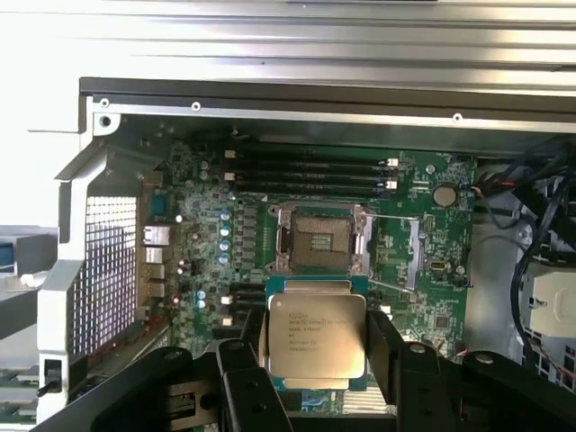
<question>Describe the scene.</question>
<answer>A black gripper holds a processor above a green motherboard inside an open metal computer case. The board has a socket near the middle, with black memory slots above it. Cables run along the right side, and a perforated metal panel is on the left.</answer>
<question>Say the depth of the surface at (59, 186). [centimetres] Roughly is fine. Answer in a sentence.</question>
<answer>Along the camera's viewing axis, the surface at (59, 186) is 21cm out.</answer>
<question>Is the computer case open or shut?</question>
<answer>Open</answer>
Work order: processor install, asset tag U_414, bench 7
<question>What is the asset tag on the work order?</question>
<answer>U_414</answer>
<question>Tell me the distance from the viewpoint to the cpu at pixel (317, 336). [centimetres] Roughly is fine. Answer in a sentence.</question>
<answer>Measured from the camera, the cpu at pixel (317, 336) is 14cm away.</answer>
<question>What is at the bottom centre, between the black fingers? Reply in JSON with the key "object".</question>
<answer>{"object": "CPU"}</answer>
